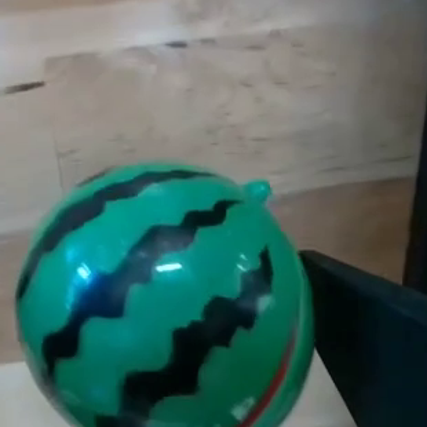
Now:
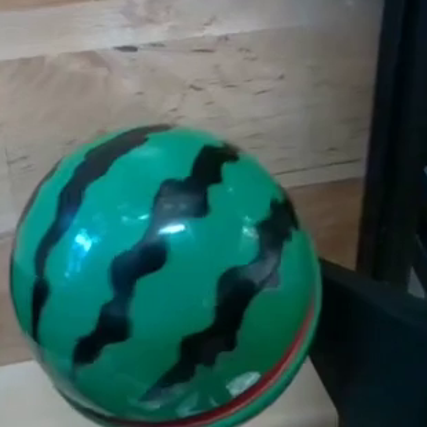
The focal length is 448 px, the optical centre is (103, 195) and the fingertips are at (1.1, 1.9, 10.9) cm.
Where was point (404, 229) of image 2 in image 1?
out of view
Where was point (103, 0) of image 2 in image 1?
out of view
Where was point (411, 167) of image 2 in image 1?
out of view
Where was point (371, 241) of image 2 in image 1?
[422, 241]
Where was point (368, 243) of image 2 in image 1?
[419, 243]
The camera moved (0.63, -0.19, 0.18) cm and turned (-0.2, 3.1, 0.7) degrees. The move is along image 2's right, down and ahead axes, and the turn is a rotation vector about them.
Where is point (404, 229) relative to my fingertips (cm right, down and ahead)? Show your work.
Match in image 1: out of view, so can't triangulate
Depth by eye ≈ 12.3 cm
Right of the camera = (x − centre x) × depth ÷ focal length = (404 − 103) × 12.3 ÷ 448 = 8.3 cm
Down from the camera = (y − centre y) × depth ÷ focal length = (229 − 195) × 12.3 ÷ 448 = 0.9 cm
Offset = (right, down, depth) − fingertips = (8.3, 0.9, 12.3) − (1.1, 1.9, 10.9) = (7.2, -1.0, 1.4) cm
Between the fingers? no
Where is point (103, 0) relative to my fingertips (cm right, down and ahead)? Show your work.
Match in image 1: out of view, so can't triangulate
Depth by eye ≈ 10.7 cm
Right of the camera = (x − centre x) × depth ÷ focal length = (103 − 103) × 10.7 ÷ 448 = 0.0 cm
Down from the camera = (y − centre y) × depth ÷ focal length = (0 − 195) × 10.7 ÷ 448 = -4.7 cm
Offset = (right, down, depth) − fingertips = (0.0, -4.7, 10.7) − (1.1, 1.9, 10.9) = (-1.1, -6.6, -0.2) cm
Between the fingers? no
